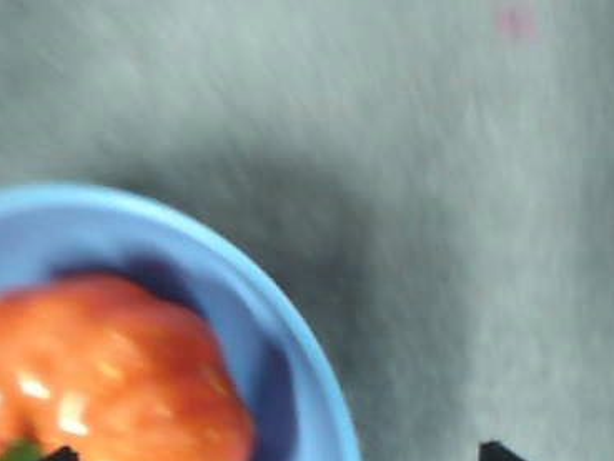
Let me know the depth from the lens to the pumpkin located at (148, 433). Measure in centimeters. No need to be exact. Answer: About 14 cm.
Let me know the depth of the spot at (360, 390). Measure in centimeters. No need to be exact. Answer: About 19 cm.
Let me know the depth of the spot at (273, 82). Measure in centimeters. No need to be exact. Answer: About 21 cm.
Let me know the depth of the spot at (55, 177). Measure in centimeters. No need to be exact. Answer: About 22 cm.
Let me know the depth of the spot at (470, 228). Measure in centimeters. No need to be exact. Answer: About 19 cm.
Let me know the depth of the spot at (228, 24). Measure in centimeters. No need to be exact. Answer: About 22 cm.
